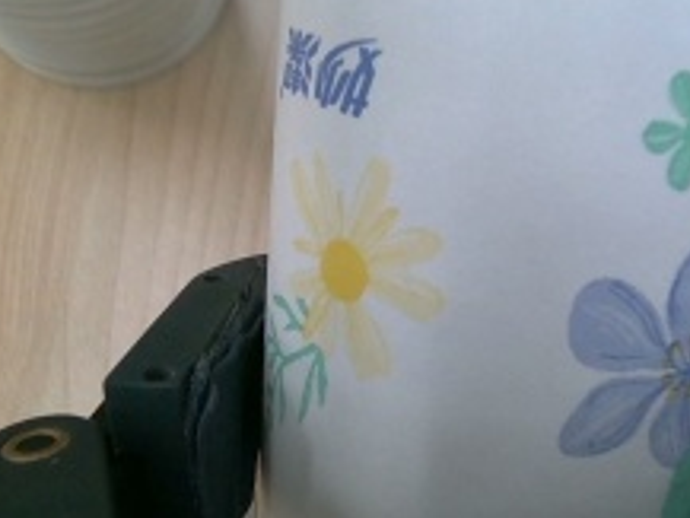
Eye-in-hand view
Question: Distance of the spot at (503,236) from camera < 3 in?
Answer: yes

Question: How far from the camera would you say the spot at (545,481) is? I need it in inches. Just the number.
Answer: 2.6

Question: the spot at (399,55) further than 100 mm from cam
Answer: no

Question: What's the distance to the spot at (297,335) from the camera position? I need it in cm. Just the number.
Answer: 7.6

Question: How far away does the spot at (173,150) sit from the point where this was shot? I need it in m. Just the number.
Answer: 0.206

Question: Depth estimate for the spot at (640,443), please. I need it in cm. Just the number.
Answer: 6.6

